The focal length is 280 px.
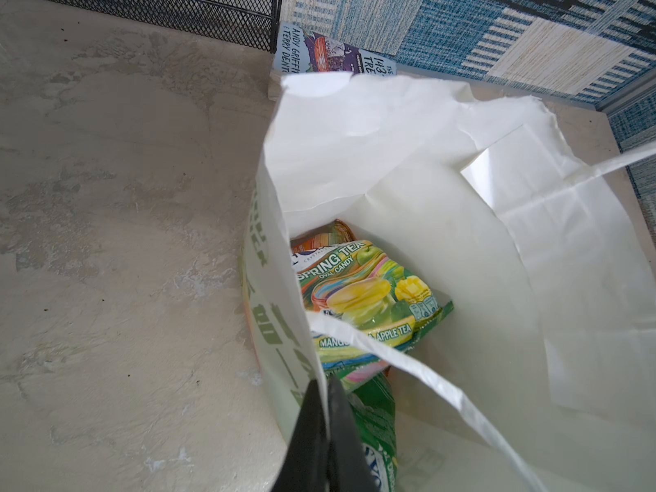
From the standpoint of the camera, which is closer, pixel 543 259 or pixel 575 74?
pixel 543 259

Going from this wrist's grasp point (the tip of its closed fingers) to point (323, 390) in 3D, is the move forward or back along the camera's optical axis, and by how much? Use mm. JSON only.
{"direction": "back", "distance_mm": 17}

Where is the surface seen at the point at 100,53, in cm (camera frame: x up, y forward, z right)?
(23.5, 34.7, -29.8)

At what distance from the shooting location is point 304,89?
103 millimetres

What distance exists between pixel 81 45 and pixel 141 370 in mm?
390

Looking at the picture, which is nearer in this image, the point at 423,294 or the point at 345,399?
the point at 345,399

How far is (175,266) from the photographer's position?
1.023 ft

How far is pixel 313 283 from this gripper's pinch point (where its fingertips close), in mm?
139

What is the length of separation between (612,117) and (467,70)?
42.0cm

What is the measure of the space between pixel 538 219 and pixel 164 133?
400 mm

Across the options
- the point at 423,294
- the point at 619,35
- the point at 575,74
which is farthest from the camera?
the point at 575,74

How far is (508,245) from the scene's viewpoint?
0.620 feet

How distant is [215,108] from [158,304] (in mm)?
250

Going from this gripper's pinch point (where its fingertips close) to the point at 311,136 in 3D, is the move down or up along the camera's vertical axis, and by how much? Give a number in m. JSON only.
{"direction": "up", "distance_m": 0.098}

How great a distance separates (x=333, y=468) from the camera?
0.063 metres

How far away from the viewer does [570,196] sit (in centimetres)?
16.7

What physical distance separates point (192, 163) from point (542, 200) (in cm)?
35.9

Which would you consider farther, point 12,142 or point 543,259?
point 12,142

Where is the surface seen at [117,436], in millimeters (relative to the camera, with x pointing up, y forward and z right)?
(-170, 263, -201)

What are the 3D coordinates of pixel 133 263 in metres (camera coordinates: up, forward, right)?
(-0.018, 0.301, -0.215)

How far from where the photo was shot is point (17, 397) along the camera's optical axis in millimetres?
250

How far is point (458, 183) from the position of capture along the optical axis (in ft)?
0.651

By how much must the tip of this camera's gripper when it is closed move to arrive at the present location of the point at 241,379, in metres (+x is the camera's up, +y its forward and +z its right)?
(-0.087, 0.208, -0.093)

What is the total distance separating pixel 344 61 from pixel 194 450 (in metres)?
0.510

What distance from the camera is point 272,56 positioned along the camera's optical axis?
0.419 m

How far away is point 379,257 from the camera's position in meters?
0.242

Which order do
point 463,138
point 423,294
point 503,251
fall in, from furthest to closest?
point 423,294, point 503,251, point 463,138
